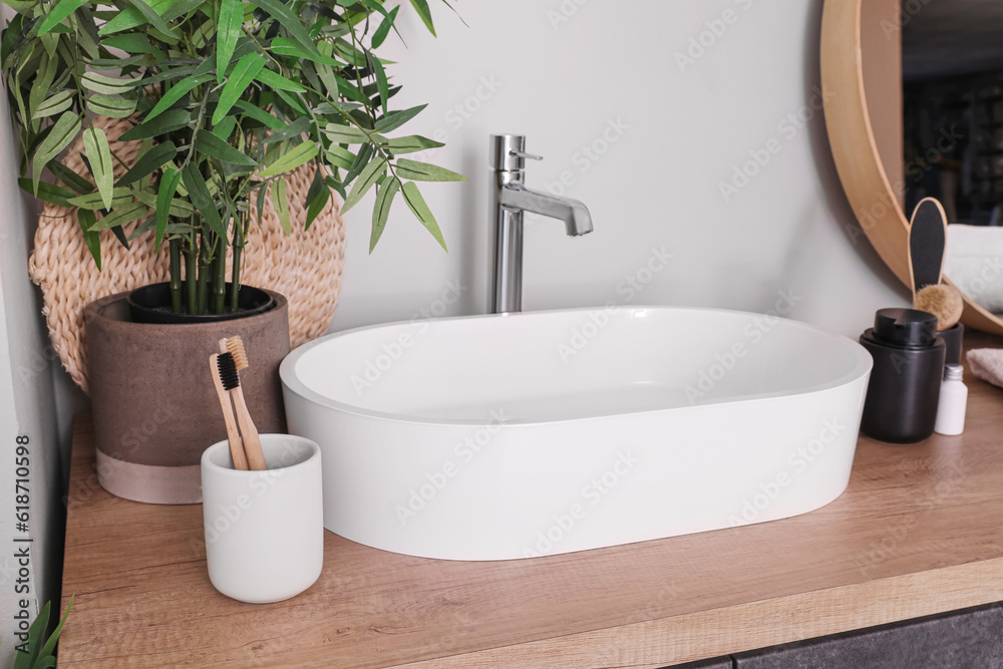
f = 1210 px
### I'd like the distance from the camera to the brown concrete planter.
97.1 cm.

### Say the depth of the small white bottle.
118.7 cm.

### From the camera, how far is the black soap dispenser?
115.0 cm.

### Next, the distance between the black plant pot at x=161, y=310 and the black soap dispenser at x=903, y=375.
68.5 cm.

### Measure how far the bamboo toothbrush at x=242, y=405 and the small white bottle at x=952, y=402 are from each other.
70.0 cm.

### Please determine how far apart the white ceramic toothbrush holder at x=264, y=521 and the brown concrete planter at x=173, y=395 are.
17.2 cm.

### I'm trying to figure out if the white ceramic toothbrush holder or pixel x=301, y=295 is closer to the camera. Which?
The white ceramic toothbrush holder.

